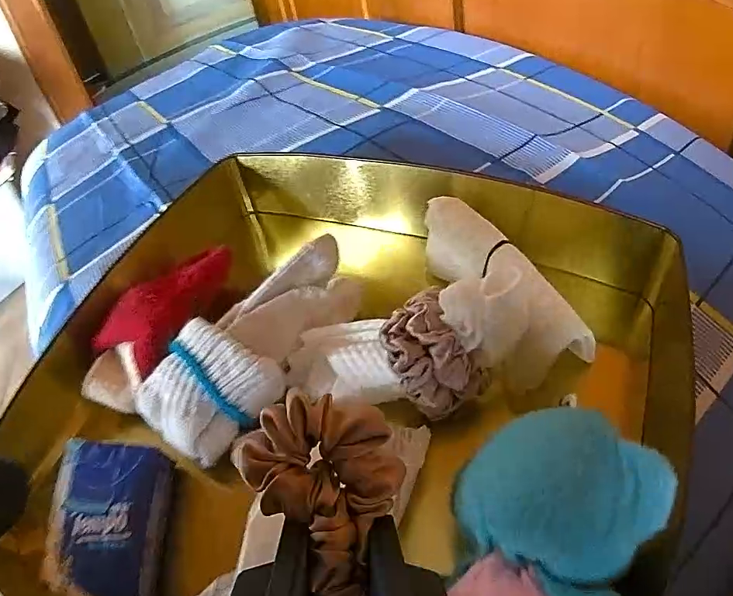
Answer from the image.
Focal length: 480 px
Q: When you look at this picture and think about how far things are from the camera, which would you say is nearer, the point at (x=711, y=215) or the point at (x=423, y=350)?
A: point at (x=423, y=350)
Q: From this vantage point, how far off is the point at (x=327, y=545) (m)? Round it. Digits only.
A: 0.10
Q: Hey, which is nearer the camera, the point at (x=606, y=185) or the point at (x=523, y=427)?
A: point at (x=523, y=427)
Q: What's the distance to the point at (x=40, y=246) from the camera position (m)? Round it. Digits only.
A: 0.38
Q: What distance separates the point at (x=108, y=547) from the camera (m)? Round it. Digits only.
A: 0.15
